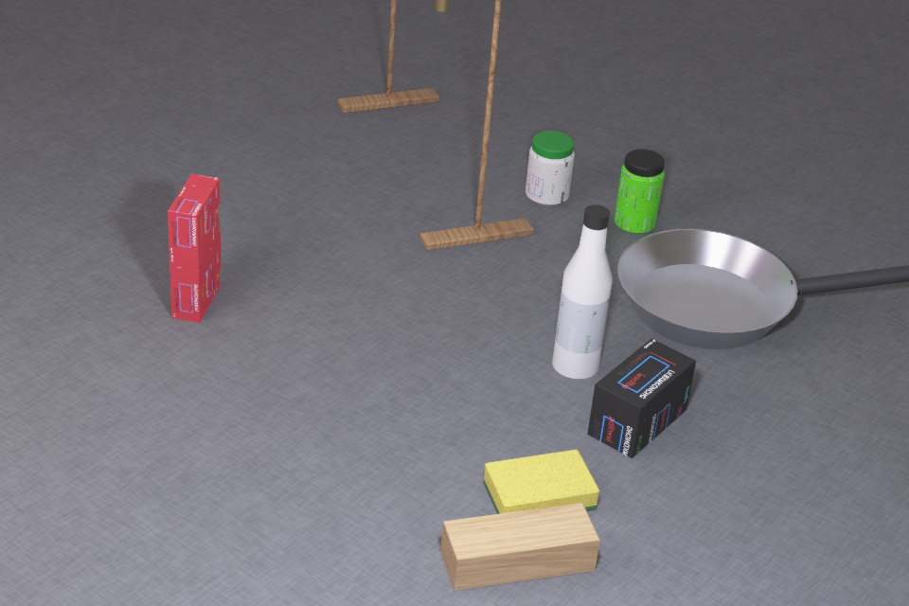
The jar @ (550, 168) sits 2.34 metres from the camera.
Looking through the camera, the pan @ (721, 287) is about 2.24 metres away.
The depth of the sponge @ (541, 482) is 1.85 metres.
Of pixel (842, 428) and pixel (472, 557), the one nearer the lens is pixel (472, 557).
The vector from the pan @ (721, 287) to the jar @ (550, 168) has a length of 0.30 metres.
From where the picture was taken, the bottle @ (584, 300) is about 1.99 metres away.
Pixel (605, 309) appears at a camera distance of 2.01 metres.
